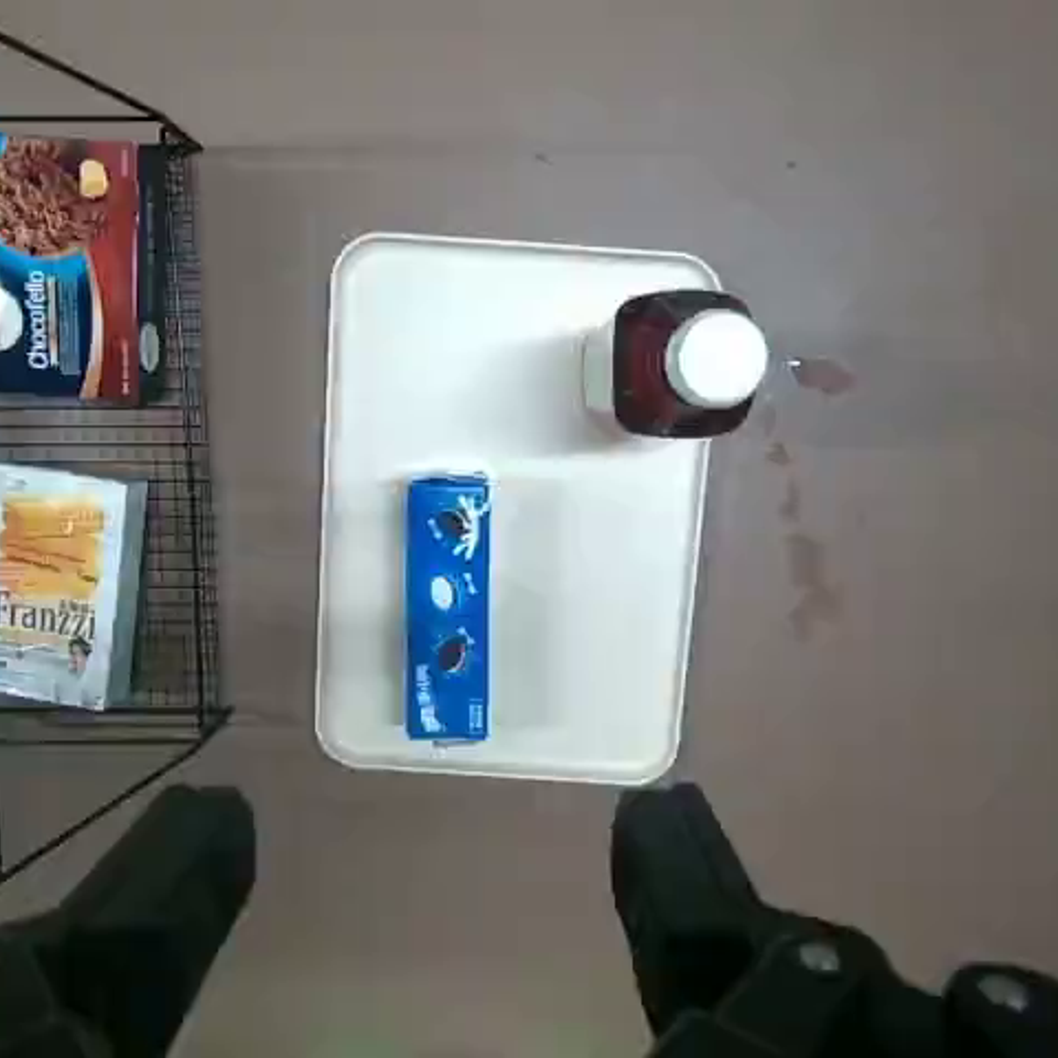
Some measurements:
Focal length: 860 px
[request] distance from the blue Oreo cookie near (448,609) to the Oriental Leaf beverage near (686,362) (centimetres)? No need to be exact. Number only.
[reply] 26
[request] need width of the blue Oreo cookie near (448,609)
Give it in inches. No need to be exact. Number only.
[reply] 2
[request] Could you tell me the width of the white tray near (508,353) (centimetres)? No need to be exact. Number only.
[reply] 27
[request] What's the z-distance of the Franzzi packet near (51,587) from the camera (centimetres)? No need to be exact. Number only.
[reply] 57
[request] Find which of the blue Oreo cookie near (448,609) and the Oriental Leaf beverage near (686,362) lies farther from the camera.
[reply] blue Oreo cookie
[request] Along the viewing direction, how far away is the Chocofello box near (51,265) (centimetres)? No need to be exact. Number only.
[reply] 52
